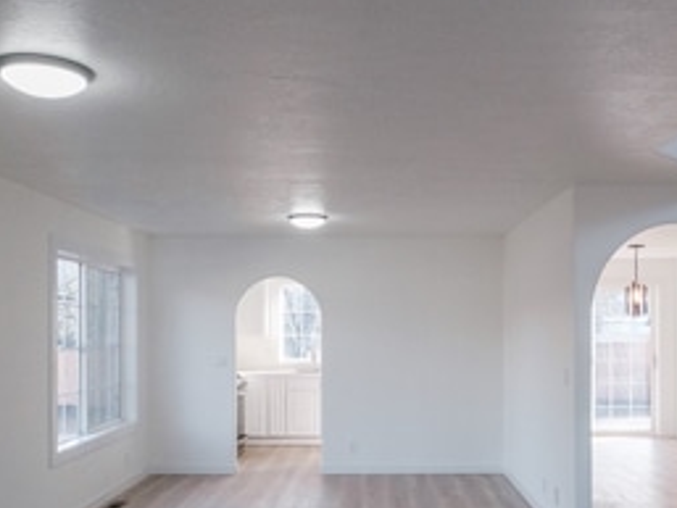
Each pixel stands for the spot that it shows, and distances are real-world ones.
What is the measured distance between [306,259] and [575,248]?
129 inches

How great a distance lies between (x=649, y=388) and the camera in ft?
32.1

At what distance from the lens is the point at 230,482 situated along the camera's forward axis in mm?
6749

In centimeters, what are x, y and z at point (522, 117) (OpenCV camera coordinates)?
(84, -60, 319)

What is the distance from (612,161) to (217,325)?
449 centimetres

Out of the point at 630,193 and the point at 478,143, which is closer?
the point at 478,143

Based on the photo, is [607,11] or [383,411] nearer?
[607,11]

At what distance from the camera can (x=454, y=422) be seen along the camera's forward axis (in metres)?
7.12

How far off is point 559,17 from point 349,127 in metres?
1.32

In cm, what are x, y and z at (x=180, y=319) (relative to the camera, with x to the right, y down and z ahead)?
(-164, 72, 731)

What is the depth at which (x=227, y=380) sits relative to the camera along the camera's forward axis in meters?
7.22

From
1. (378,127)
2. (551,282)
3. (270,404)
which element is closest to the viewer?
(378,127)

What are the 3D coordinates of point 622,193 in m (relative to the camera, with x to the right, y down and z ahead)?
(1.91, -0.38, 4.68)

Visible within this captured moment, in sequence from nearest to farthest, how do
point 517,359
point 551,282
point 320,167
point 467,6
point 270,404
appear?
point 467,6
point 320,167
point 551,282
point 517,359
point 270,404

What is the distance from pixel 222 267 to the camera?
733cm

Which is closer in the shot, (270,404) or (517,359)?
(517,359)

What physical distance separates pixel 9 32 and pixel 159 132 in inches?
45.5

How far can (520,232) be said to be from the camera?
6435 millimetres

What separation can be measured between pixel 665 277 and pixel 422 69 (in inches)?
334

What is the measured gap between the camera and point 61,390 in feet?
18.0

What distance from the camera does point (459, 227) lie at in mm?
6633

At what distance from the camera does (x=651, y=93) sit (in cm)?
289

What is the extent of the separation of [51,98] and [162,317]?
4.61 meters
